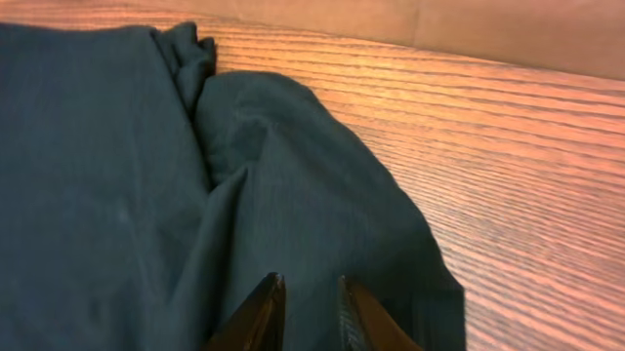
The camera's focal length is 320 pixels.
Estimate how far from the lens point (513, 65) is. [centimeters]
20.8 cm
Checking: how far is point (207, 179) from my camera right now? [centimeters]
20.8 cm
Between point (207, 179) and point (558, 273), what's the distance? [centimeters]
20.6 cm
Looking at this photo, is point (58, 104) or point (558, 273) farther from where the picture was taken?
point (58, 104)
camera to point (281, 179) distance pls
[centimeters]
19.3 cm
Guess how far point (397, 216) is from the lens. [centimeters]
17.9 cm
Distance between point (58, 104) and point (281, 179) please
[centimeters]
21.4 cm
